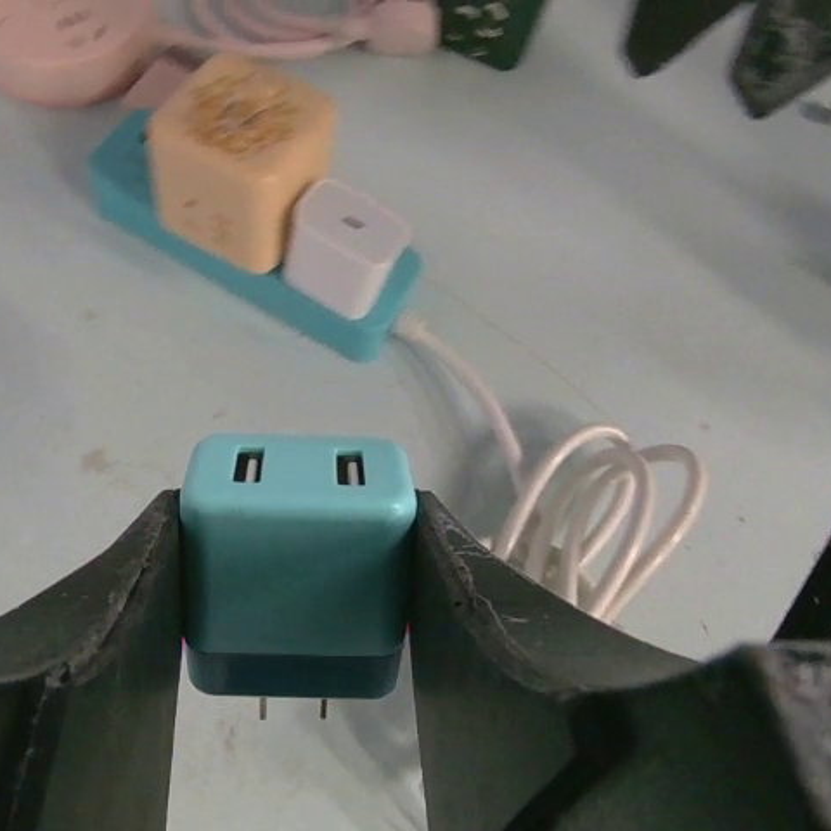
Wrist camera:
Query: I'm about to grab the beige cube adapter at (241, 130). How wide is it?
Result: Roughly 2.5 in.
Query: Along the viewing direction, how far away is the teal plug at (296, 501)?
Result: Somewhere near 4.8 in.
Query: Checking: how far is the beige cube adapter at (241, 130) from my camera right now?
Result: About 10.8 in from the camera.
